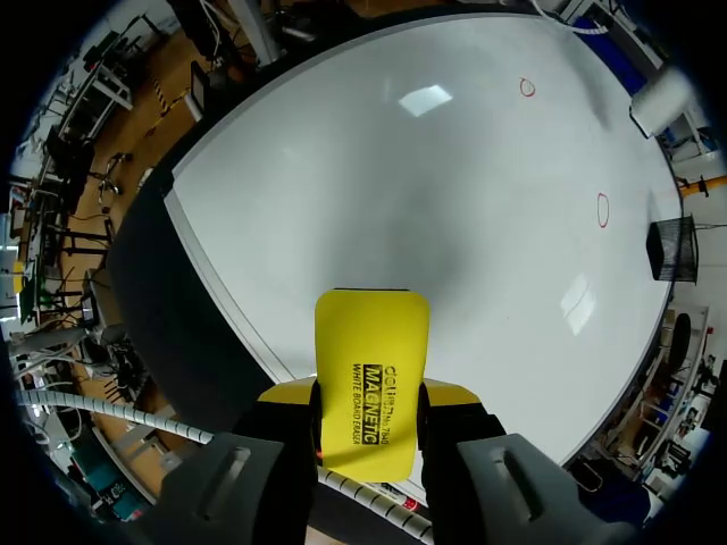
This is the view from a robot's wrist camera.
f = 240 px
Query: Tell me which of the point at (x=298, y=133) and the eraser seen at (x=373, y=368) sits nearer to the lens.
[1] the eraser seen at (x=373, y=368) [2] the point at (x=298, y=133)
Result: 1
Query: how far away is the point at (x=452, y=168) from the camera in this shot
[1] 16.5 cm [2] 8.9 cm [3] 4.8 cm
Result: 1
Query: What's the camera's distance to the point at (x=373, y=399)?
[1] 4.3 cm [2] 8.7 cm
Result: 2
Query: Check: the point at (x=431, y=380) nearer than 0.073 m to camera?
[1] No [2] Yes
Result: 1
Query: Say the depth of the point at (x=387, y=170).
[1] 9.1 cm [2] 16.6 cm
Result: 2
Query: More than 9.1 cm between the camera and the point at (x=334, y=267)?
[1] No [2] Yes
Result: 2
